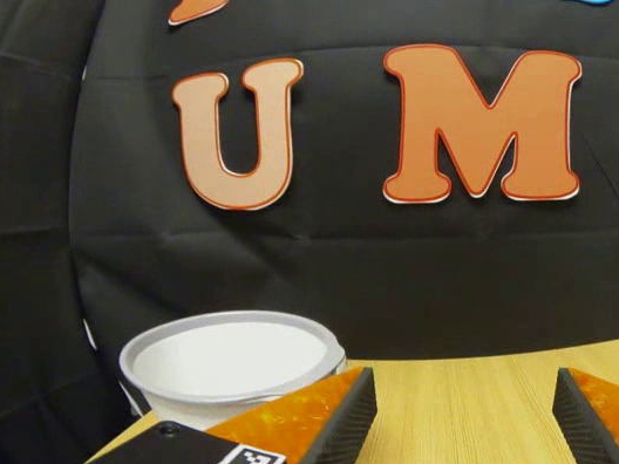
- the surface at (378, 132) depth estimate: 66.3 centimeters
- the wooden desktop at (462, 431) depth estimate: 46.8 centimeters
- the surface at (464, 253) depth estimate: 65.2 centimeters
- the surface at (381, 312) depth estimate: 73.0 centimeters
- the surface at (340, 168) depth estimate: 69.8 centimeters
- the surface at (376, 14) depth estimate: 62.7 centimeters
